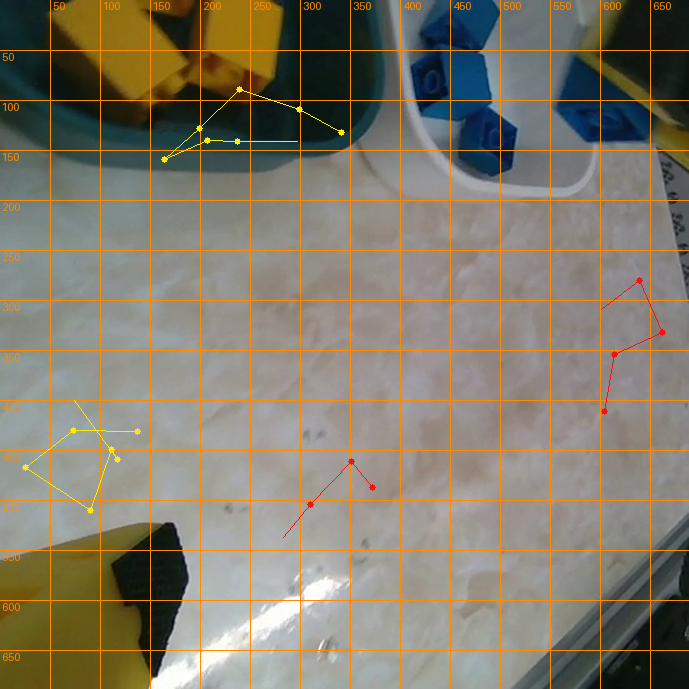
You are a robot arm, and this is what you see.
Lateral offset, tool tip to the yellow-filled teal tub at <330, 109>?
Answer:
5.3 cm to the left
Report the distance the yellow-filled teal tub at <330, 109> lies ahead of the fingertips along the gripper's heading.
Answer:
24.3 cm
